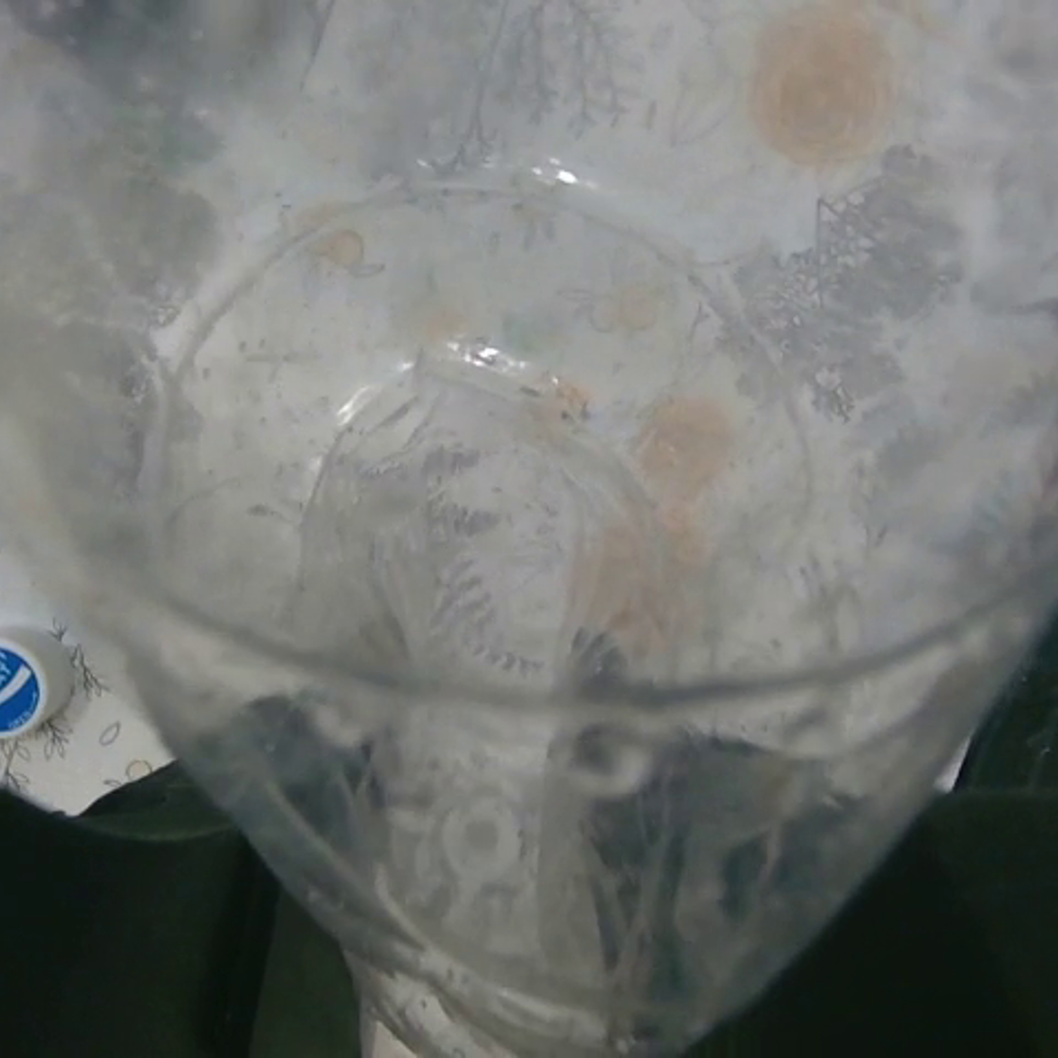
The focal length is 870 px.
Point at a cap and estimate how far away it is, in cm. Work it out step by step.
Pixel: (14, 677)
Edges: (11, 627), (11, 737)
Apparent span = 737 - 627 = 110 px
True span ~ 3.0 cm
Depth = focal length * true span / apparent span = 870 * 3.0 / 110 = 23.7 cm
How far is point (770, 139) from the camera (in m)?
0.24
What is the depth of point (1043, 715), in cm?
27.0
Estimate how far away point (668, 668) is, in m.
0.26
